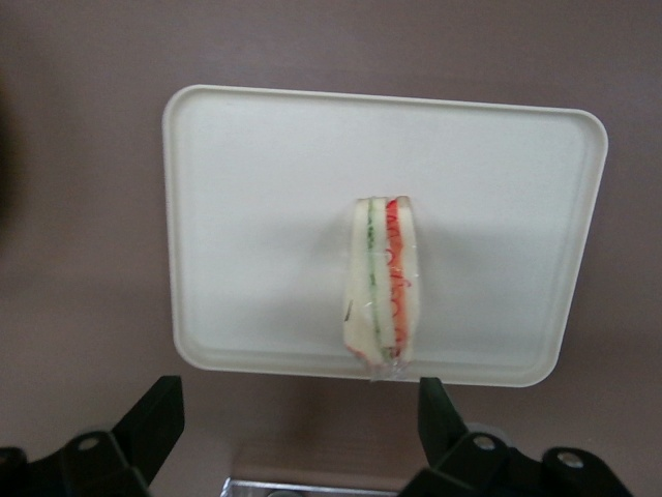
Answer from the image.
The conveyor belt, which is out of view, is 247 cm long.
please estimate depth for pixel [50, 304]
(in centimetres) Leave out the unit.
39.5
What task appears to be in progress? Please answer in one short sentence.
The robot appears to be either about to pick up the wrapped sandwich or to have just placed it on the tray.
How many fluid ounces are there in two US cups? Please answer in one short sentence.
There are 16 US fluid ounces in two US cups.
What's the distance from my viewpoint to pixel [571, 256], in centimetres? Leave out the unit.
37.3
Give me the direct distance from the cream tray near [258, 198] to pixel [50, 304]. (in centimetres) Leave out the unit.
23.8
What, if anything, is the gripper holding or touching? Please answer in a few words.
Nothing.
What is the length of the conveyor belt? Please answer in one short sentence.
The conveyor belt is 247 cm long.
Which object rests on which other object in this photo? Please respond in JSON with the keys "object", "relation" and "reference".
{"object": "wrapped sandwich", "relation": "on", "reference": "white tray"}
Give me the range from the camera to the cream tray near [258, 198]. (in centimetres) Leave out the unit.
36.3
